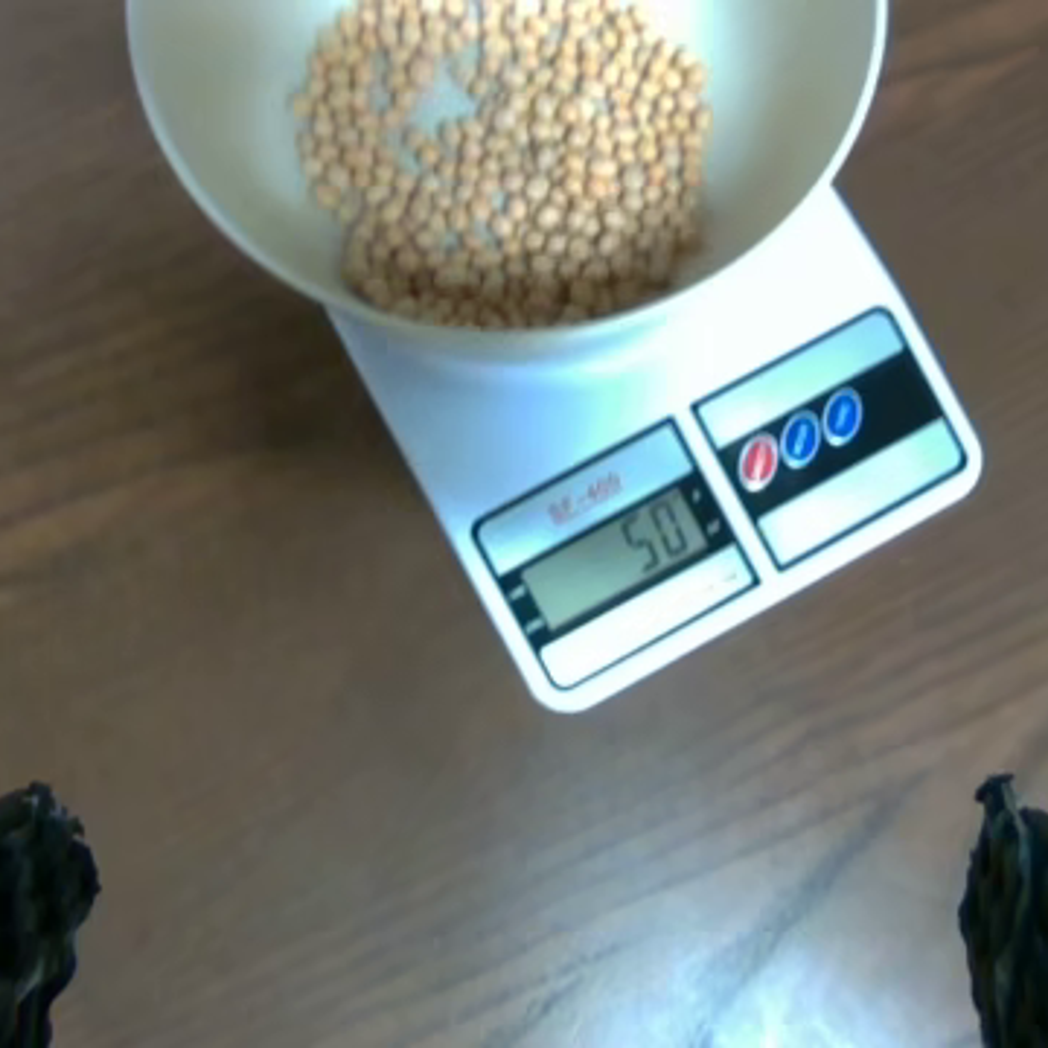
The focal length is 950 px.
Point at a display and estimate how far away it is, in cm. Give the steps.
Pixel: (627, 551)
Edge pixels: (536, 600), (693, 518)
Span in pixels = √((693 − 536)² + (600 − 518)²) = 177 px
Physical span ≈ 5.1 cm
Distance = focal length × physical span ÷ span in pixels = 950 × 5.1 ÷ 177 = 27.4 cm
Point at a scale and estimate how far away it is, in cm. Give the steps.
Pixel: (659, 481)
Edge pixels: (442, 522), (892, 282)
Span in pixels = √((892 − 442)² + (522 − 282)²) = 510 px
Physical span ≈ 15.1 cm
Distance = focal length × physical span ÷ span in pixels = 950 × 15.1 ÷ 510 = 28.1 cm
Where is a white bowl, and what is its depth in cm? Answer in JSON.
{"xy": [790, 53], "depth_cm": 24.7}
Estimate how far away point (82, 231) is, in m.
0.306
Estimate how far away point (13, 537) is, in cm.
29.0
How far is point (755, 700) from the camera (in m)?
0.281
